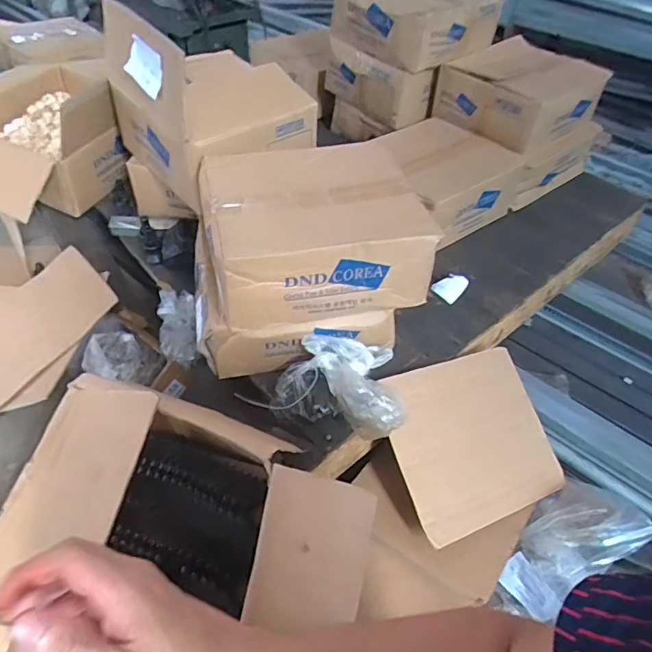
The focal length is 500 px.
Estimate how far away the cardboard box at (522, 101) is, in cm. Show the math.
Edges: (442, 65), (587, 120)
Physical size ~ 38.7 cm
Size in pixels = sqrt((587 - 442)**2 + (120 - 65)**2) = 155 px
Depth = focal length * physical size / size in pixels = 500 * 38.7 / 155 = 124.8 cm
